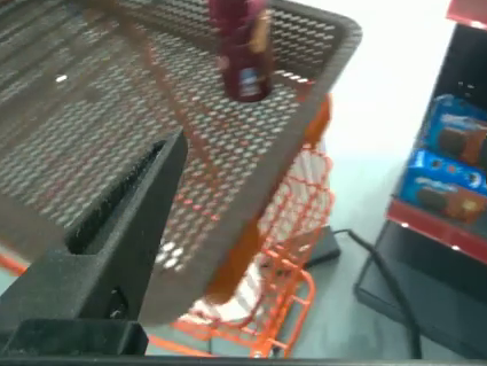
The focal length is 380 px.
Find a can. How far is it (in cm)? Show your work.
Pixel: (236, 24)
Endpoints: (218, 30), (268, 24)
Apparent size = √((268 − 218)² + (30 − 24)²) = 50 px
True size ≈ 4.8 cm
Depth = focal length × true size / apparent size = 380 × 4.8 / 50 = 36.5 cm
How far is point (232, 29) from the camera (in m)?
0.351
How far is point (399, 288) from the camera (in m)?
0.994
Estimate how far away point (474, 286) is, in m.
0.999
